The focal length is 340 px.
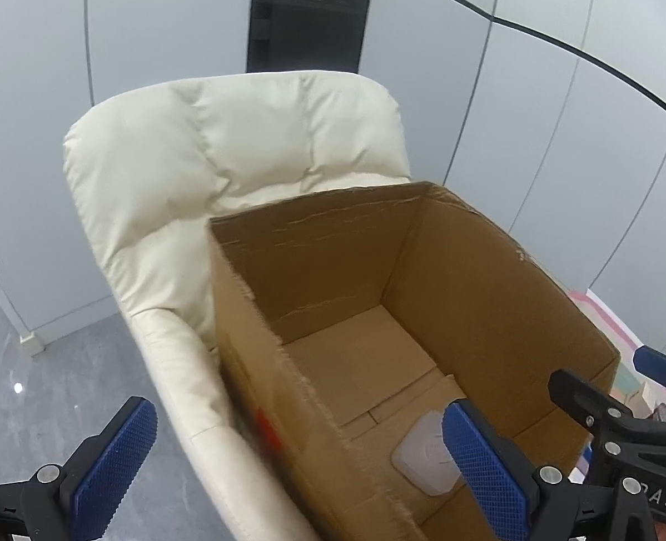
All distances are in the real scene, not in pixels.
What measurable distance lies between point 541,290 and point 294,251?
0.26 metres

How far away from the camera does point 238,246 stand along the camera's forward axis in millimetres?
285

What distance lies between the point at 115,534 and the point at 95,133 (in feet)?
2.55

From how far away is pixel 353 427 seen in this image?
0.37m

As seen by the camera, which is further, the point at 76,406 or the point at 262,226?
the point at 76,406

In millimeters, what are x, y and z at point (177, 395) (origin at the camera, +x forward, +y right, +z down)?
(250, -129, 103)

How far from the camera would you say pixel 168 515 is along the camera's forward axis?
53.4 centimetres

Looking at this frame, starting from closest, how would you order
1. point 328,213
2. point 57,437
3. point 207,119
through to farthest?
point 328,213 < point 207,119 < point 57,437

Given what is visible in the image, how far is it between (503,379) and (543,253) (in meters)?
1.27

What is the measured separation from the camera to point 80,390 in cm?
69.1

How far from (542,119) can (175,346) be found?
1.53 m

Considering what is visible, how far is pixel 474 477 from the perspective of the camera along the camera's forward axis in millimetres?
79

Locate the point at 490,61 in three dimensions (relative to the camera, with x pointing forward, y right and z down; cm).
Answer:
(121.7, 73.0, -95.2)

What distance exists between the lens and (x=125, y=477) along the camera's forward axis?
0.228 ft

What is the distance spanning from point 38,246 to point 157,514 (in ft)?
2.31

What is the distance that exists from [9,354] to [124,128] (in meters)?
0.97

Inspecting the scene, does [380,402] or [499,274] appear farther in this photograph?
[380,402]

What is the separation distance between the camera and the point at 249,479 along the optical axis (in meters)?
0.21

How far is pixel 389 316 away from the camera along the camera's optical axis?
0.51 metres

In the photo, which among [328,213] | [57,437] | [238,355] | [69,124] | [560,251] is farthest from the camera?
[560,251]

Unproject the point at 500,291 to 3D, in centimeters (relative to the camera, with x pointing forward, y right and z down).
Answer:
(35.2, 18.9, 2.0)

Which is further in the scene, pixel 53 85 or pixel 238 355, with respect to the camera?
pixel 53 85

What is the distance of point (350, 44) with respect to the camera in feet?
2.79
